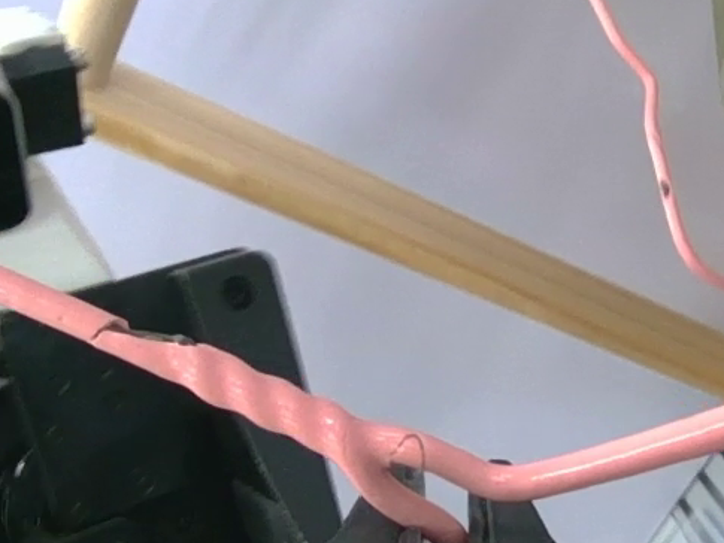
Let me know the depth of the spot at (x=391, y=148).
Roughly 65 centimeters
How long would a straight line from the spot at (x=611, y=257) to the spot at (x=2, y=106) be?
Roughly 57 centimeters
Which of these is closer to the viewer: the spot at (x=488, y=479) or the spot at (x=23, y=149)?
The spot at (x=488, y=479)
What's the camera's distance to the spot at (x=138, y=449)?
Roughly 21 centimeters
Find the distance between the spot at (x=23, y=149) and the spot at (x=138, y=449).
Roughly 7 centimeters
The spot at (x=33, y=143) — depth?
Roughly 22 centimeters
